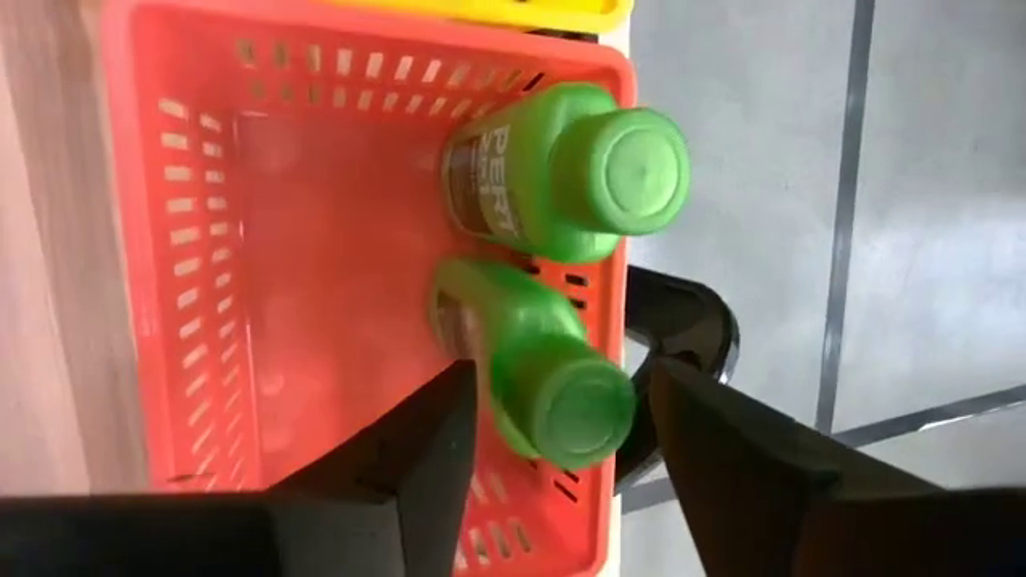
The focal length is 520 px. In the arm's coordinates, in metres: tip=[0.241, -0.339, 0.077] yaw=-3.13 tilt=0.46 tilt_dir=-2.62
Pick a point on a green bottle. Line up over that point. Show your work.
Green bottle: pixel (507, 326)
Going straight down, the gripper lands at: (573, 376)
Error right in the image: about -0.010 m
Error up in the image: about 0.009 m
Image right, in the arm's axes = (cos(yaw), sin(yaw)) = (cos(-3.13), sin(-3.13)) = (-1.000, -0.012)
Image up, in the arm's axes = (-sin(yaw), cos(yaw)) = (0.012, -1.000)
Move = error right * image right + error up * image up = -0.010 * (-1.000, -0.012) + 0.009 * (0.012, -1.000) = (0.010, -0.009) m
Target = tip + move = (0.241, -0.339) + (0.010, -0.009) = (0.251, -0.348) m
Distance to move = sqrt(0.010^2 + (-0.009)^2) = 0.013 m
Lined up before moving (within 0.02 m)? 0.013 < 0.02, so yes
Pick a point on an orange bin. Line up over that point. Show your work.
Orange bin: pixel (290, 103)
Going straight down, the gripper lands at: (573, 376)
Error right in the image: about -0.052 m
Error up in the image: about 0.066 m
Image right, in the arm's axes = (cos(yaw), sin(yaw)) = (cos(-3.13), sin(-3.13)) = (-1.000, -0.012)
Image up, in the arm's axes = (-sin(yaw), cos(yaw)) = (0.012, -1.000)
Move = error right * image right + error up * image up = -0.052 * (-1.000, -0.012) + 0.066 * (0.012, -1.000) = (0.053, -0.065) m
Target = tip + move = (0.241, -0.339) + (0.053, -0.065) = (0.294, -0.404) m
Distance to move = sqrt(0.053^2 + (-0.065)^2) = 0.084 m
Lined up before moving (within 0.02 m)? 0.084 >= 0.02, so no
